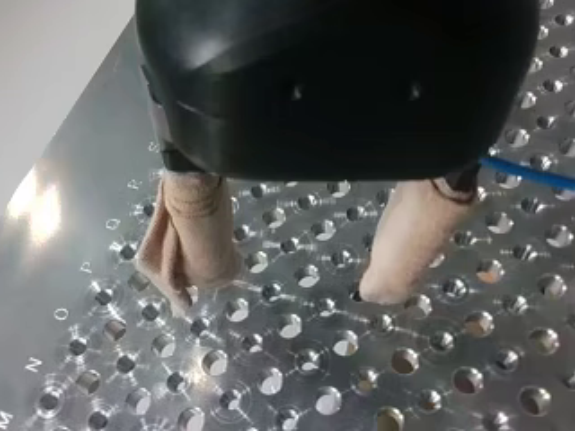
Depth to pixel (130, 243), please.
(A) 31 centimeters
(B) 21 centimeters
B

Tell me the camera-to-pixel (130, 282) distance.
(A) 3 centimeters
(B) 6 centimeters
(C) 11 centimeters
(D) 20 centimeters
D

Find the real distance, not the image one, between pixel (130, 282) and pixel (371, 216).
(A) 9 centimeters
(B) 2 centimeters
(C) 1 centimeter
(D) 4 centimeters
A

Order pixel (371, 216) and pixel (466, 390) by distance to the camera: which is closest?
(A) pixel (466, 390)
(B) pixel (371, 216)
A

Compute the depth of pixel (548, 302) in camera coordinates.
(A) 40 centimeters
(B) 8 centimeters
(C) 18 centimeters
C

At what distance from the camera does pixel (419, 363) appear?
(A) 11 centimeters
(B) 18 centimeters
B

